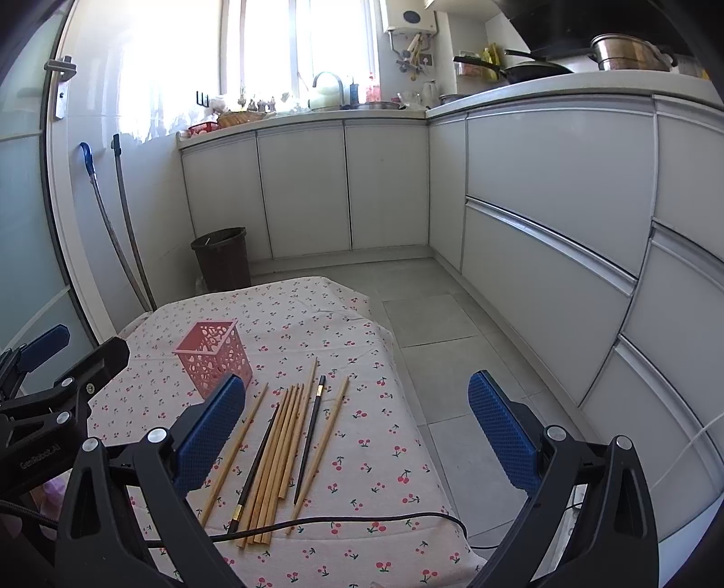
(1) How much extra depth does the spot at x=497, y=175 have over the cherry-print cloth @ x=362, y=434, in cm? Just the number.
Solution: 39.1
(2) How much extra depth does the spot at x=272, y=301 have over the pink perforated holder @ x=211, y=363, in cm? Just the number.
Solution: 29.6
(3) How much extra depth does the spot at x=207, y=151 have over the spot at x=260, y=511, in cm? Just the number.
Solution: 84.1
(4) Tell me if the spot at x=218, y=120 is beyond 200 cm from the camera.
Solution: No.
